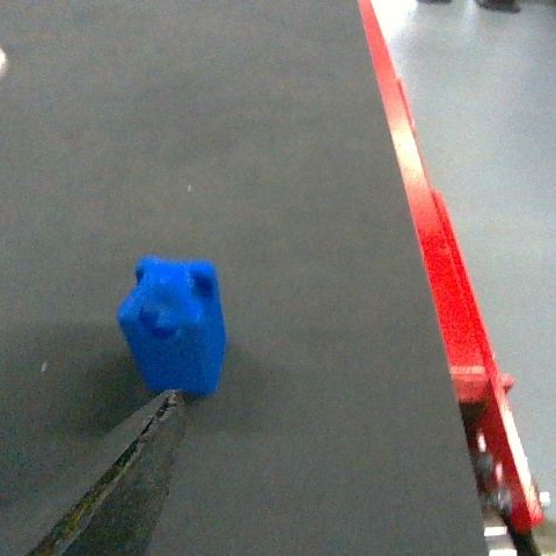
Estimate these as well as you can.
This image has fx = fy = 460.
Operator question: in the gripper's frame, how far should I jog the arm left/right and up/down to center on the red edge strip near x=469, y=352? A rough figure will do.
right by 9 centimeters and down by 15 centimeters

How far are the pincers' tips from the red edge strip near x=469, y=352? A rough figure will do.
27 centimeters

